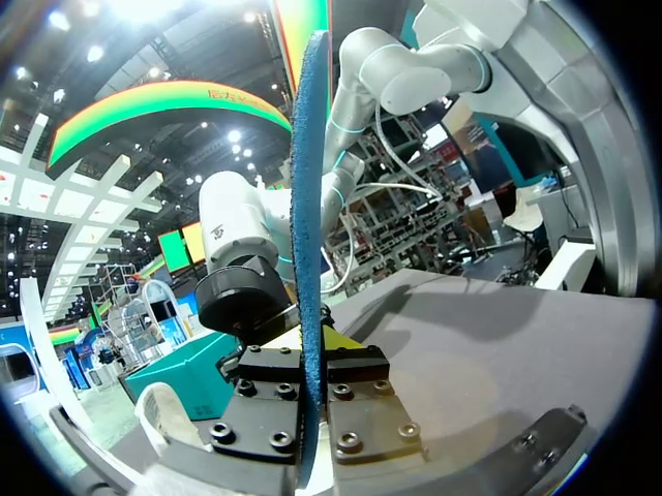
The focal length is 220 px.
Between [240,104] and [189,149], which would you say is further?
[189,149]

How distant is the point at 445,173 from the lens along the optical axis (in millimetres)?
2335

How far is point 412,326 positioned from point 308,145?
1.396 feet

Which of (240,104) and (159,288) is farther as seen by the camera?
(159,288)

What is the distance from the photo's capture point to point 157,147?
12.723ft

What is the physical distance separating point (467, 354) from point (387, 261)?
2.213 m

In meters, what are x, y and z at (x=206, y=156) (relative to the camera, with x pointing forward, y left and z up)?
(5.154, 3.282, 2.552)

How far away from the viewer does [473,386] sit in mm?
162

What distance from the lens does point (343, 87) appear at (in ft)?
1.202

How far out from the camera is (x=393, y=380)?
0.866 ft

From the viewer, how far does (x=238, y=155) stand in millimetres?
5788

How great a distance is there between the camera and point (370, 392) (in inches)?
2.53

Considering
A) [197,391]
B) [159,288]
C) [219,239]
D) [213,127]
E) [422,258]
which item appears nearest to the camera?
[219,239]

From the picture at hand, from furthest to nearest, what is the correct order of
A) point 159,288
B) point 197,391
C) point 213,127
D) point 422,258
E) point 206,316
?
point 159,288 → point 213,127 → point 422,258 → point 197,391 → point 206,316

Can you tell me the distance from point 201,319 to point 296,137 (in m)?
0.163

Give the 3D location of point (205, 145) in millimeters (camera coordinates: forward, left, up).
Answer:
(4765, 3134, 2718)

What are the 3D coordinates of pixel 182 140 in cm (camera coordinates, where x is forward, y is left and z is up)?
(419.1, 353.7, 270.1)

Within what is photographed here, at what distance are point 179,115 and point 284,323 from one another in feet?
16.237

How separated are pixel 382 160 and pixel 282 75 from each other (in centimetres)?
389.6

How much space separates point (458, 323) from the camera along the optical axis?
0.303m

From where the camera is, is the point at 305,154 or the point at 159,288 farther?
the point at 159,288

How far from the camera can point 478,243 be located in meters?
2.375

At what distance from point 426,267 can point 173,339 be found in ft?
20.688
